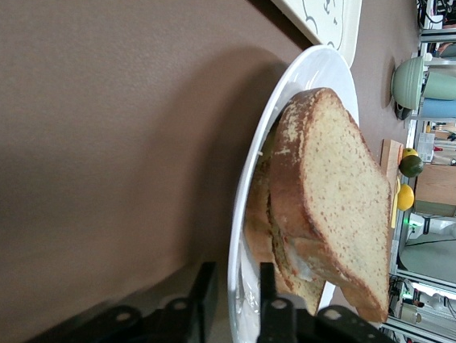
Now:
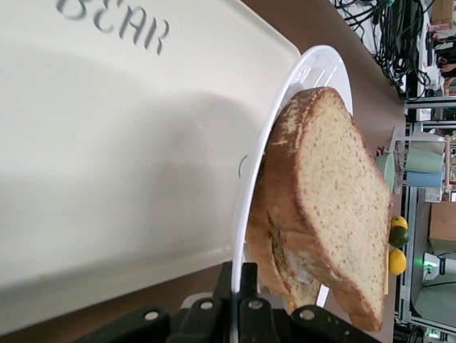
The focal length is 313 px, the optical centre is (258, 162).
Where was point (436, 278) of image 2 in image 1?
[419, 237]
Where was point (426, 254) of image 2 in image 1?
[412, 214]
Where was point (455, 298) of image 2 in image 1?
[437, 255]
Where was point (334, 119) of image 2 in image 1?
moved
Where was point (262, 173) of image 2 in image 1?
moved
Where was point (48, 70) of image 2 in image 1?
out of view
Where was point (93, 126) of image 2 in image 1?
out of view
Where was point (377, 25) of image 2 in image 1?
out of view
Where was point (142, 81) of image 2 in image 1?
out of view
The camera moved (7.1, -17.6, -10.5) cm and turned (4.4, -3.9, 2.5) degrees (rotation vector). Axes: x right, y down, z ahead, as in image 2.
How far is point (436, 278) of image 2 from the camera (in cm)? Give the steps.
Match in image 1: (419, 237)
Lens distortion: small
Without the rotation = (419, 237) rotated by (-4.4, 3.9, -2.5) degrees = (455, 258)
Disparity in y = 258 - 278 = -20 px
Pixels from centre = 258 - 162 = 96 px
Depth = (focal length * move down - pixels from centre * move ahead) / disparity = (313 * (-17.6) - 96 * (-10.5)) / (-20) = (-5508.8 - (-1008)) / (-20) = -4500.8 / (-20) = 225.0 cm
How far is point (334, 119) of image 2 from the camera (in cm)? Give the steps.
Match in image 1: it moved, so can't triangulate
Estimated depth ~ 19.1 cm
